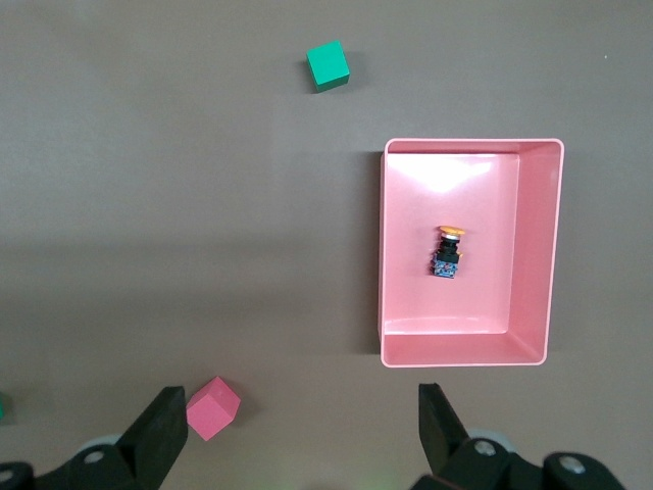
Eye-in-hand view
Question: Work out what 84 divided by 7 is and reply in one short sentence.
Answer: 84 divided by 7 is 12.

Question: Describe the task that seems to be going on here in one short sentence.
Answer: A robot gripper seems to be picking up or sorting small objects on a flat surface.

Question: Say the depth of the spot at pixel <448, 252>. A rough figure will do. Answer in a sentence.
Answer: The camera sees the spot at pixel <448, 252> at a depth of 61cm.

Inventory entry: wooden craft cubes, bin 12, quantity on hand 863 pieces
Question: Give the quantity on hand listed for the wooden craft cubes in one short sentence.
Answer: The quantity on hand is 863 pieces.

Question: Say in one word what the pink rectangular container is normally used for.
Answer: Storage

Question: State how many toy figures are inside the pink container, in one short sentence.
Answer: There is one toy figure inside the pink container.

